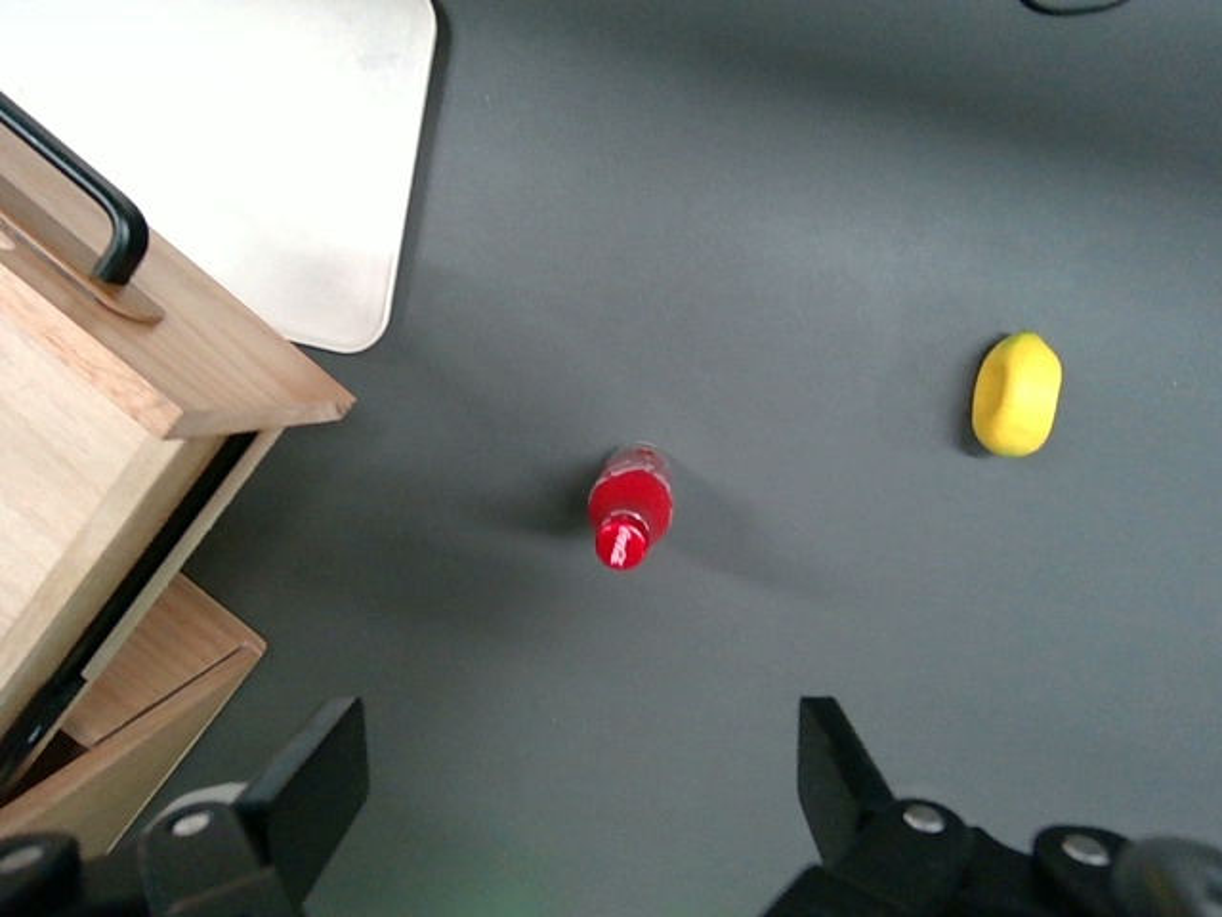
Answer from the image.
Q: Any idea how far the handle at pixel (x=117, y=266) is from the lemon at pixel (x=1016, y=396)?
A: 51.7 cm.
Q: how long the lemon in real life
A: 8.8 cm.
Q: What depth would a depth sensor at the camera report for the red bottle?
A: 42.5 cm.
